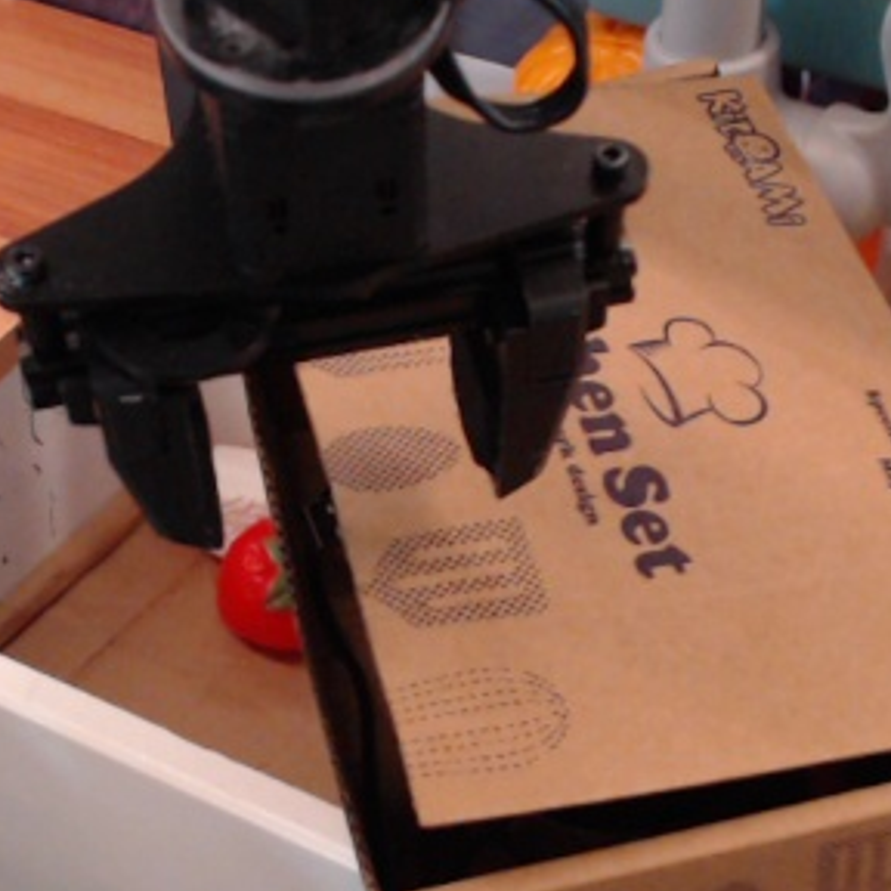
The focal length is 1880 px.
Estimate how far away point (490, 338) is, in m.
0.31
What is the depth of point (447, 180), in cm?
29.5
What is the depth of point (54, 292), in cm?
28.3
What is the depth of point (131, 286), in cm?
28.4
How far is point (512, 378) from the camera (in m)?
0.31
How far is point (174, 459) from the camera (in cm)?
30.9
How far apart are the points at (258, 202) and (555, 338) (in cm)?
6.0
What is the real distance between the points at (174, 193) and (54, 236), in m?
0.02
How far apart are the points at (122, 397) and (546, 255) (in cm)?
7.1
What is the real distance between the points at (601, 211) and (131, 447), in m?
0.08
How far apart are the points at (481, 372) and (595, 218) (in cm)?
4.1
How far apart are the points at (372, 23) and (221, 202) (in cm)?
5.6
